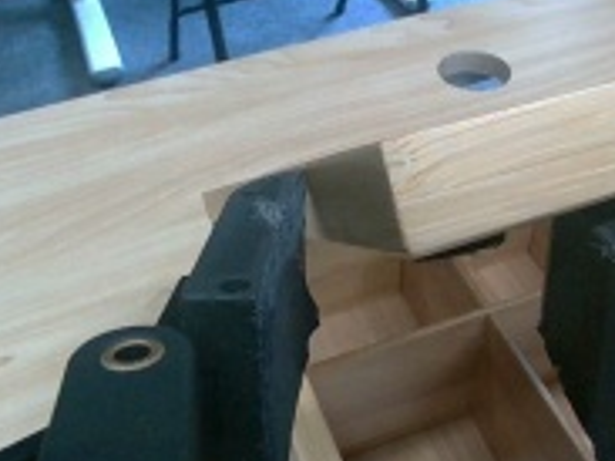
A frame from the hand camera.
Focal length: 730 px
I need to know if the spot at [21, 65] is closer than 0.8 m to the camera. No
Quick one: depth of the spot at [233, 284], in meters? I'd estimate 0.079 m.
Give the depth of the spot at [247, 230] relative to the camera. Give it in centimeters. I'd say 9.0 cm.
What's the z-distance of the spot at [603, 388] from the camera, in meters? That's 0.084 m.
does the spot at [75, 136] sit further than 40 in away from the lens No
